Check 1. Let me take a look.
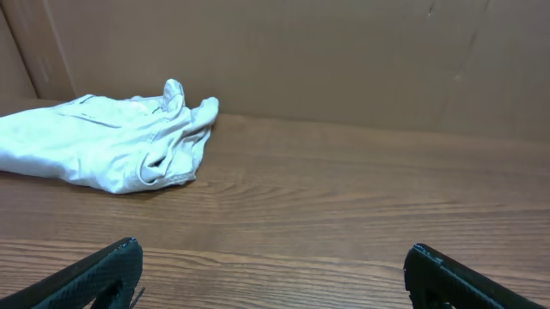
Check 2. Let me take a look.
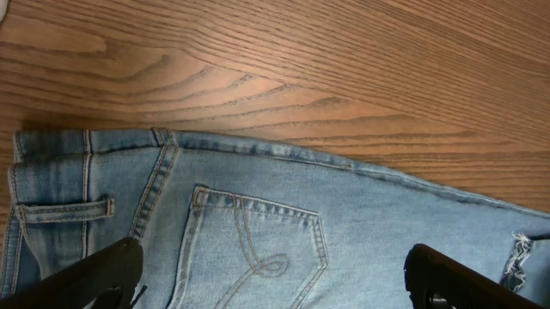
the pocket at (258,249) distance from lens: 10 in
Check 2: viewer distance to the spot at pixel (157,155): 8 in
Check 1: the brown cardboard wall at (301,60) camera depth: 22 in
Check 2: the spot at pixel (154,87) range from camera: 8 in
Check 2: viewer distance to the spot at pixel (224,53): 8 in
